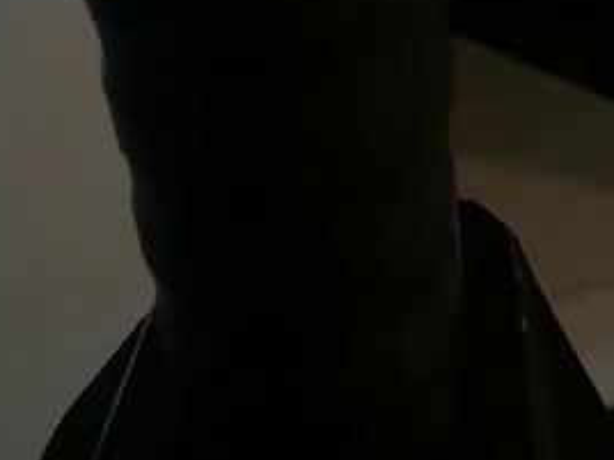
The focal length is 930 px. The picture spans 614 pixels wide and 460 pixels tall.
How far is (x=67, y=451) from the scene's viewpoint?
0.075 meters

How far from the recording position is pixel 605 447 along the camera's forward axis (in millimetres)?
71

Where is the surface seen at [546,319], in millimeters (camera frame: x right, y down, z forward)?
(22, 8, 84)

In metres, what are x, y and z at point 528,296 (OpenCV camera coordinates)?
(0.020, 0.006, 0.084)

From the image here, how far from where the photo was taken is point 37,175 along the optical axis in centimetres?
53.9

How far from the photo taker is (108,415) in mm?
75

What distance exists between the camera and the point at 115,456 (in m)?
0.071

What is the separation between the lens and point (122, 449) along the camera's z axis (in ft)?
0.234

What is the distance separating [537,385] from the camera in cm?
7.3

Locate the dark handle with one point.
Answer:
(276, 136)

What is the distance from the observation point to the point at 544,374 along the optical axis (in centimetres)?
7.4
